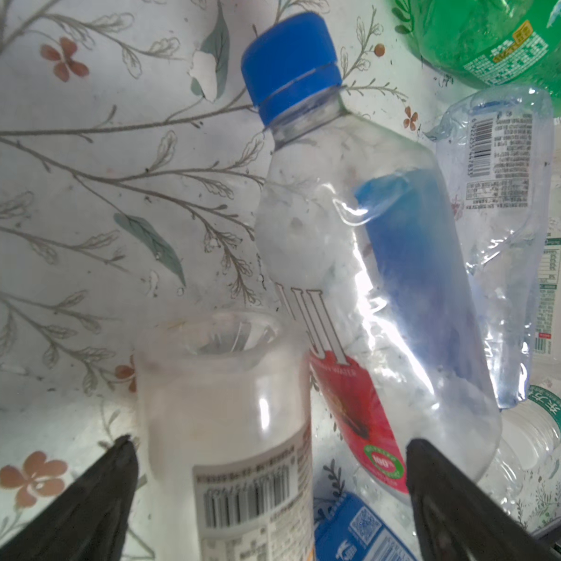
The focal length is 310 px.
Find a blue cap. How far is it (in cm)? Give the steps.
Position in the image: (290, 68)
Opposite edges: (247, 88), (331, 41)
Size in the image = √((331 − 247)² + (88 − 41)²) = 96 px
Physical size ≈ 3.0 cm
Depth = focal length × physical size ÷ size in the image = 310 × 3.0 ÷ 96 = 9.7 cm
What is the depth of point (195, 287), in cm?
13.0
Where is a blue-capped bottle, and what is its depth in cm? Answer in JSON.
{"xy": [356, 238], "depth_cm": 9.7}
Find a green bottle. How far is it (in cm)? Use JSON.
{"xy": [549, 43], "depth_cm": 14.4}
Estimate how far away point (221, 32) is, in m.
0.124
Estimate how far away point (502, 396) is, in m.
0.166
